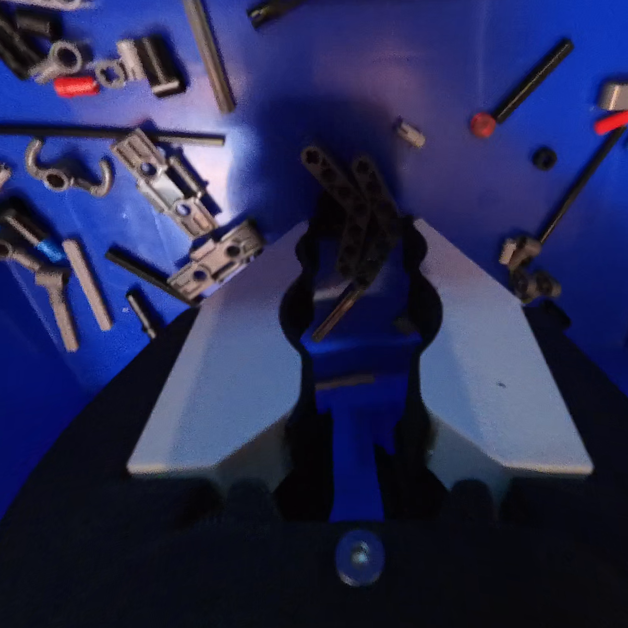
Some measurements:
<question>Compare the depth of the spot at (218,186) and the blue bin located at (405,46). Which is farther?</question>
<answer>The spot at (218,186)</answer>
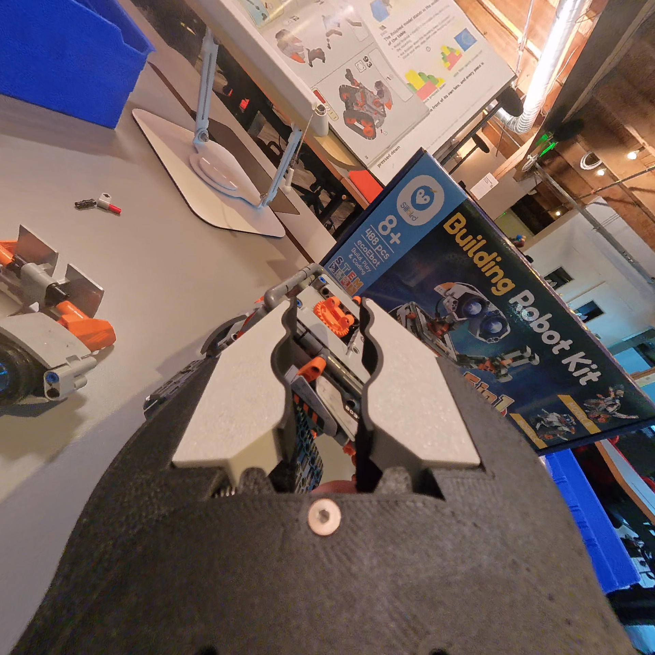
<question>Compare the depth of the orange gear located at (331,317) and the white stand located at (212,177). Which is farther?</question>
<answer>The white stand</answer>
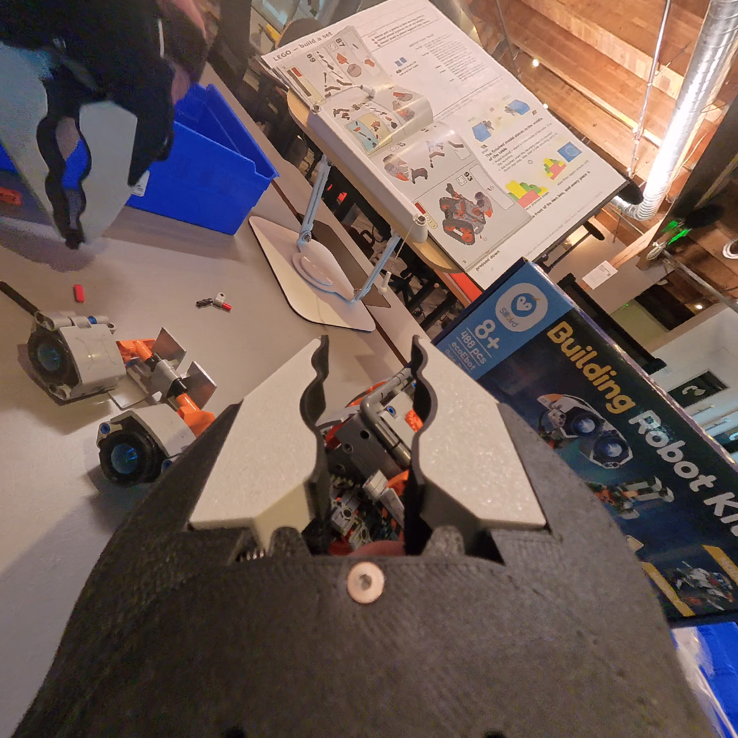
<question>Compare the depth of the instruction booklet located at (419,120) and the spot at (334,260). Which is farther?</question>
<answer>The spot at (334,260)</answer>
